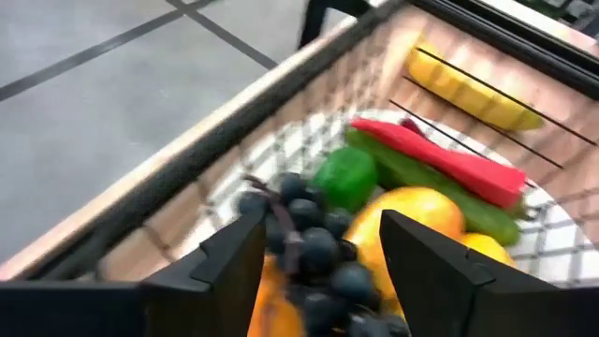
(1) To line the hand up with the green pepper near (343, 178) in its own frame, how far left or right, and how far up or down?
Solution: To line the gripper up with the green pepper near (343, 178) in its own frame, it should move 2.1 cm right and 2.7 cm down.
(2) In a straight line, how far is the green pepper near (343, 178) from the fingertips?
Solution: Distance from the claw tips to the green pepper near (343, 178) is estimated at 12.0 cm.
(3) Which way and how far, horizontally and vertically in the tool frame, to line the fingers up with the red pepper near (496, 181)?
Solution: The sideways and vertical offset from the gripper's axis to the red pepper near (496, 181) is 14.8 cm right and 3.6 cm down.
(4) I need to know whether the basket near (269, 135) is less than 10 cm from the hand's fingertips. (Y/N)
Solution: N
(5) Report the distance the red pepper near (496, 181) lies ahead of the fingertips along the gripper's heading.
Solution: In the gripper's forward direction, the gap from the tips to the red pepper near (496, 181) measures 13.1 cm.
